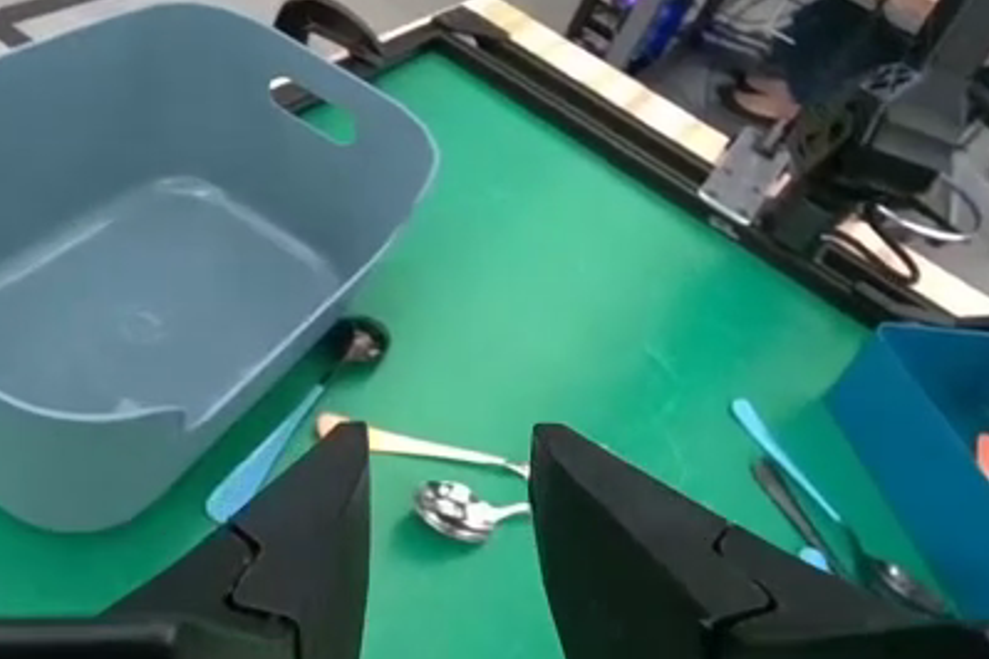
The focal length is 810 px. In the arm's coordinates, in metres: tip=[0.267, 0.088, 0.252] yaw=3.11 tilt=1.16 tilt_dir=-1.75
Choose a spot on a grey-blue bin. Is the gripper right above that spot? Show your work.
Grey-blue bin: at (110, 261)
Where the gripper would land: below the picture
Error right in the picture ≈ -0.090 m
Error up in the picture ≈ 0.276 m
Picture right, in the arm's axes = (cos(yaw), sin(yaw)) = (cos(3.11), sin(3.11)) = (-1.000, 0.032)
Picture up, in the arm's axes = (-sin(yaw), cos(yaw)) = (-0.032, -1.000)
Move = error right · picture right + error up · picture up = -0.090 · (-1.000, 0.032) + 0.276 · (-0.032, -1.000) = (0.081, -0.279) m
Target = tip + move = (0.267, 0.088) + (0.081, -0.279) = (0.348, -0.191) m
Length of the move = √(0.081² + (-0.279)²) = 0.291 m
Lined up (within 0.02 m)? 0.291 ≥ 0.02, so no
